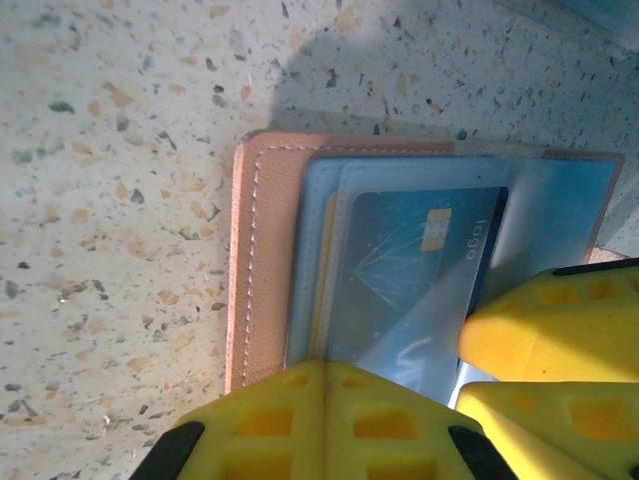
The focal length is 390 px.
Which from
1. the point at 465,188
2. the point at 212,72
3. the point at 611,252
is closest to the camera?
the point at 212,72

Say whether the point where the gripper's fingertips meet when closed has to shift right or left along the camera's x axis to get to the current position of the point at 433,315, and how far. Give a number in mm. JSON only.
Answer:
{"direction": "right", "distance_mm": 31}

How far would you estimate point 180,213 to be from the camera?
7.2 centimetres

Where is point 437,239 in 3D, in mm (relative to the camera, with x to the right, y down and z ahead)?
(31, 0, 101)

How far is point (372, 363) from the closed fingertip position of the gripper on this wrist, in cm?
1.6

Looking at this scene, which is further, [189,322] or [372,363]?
[372,363]

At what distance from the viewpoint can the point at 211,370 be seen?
0.088 metres

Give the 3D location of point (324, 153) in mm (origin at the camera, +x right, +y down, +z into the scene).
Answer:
(1, -18, 80)

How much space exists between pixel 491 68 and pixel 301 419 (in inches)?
3.90

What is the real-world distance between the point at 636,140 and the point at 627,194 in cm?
2.7

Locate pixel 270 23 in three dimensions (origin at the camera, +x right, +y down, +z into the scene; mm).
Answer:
(-9, -39, 70)

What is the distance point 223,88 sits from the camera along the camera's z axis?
69 millimetres

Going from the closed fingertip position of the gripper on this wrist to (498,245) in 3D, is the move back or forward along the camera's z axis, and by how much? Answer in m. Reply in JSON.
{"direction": "forward", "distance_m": 0.025}

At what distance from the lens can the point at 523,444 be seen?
7.8cm

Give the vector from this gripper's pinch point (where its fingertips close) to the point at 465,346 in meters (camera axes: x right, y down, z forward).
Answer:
(0.044, -0.001, 0.028)

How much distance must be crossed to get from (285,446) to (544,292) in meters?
0.097

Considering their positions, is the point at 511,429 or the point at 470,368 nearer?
the point at 511,429

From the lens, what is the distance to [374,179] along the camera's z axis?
0.277ft

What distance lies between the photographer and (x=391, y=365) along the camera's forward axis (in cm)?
10.7

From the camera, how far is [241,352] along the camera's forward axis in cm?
8.5

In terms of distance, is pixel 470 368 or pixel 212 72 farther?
pixel 470 368

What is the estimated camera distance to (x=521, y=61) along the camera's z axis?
0.361ft

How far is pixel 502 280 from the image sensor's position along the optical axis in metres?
0.126

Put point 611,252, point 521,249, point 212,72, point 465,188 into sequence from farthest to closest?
point 611,252, point 521,249, point 465,188, point 212,72

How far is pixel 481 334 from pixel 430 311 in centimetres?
2.2

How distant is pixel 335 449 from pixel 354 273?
0.132ft
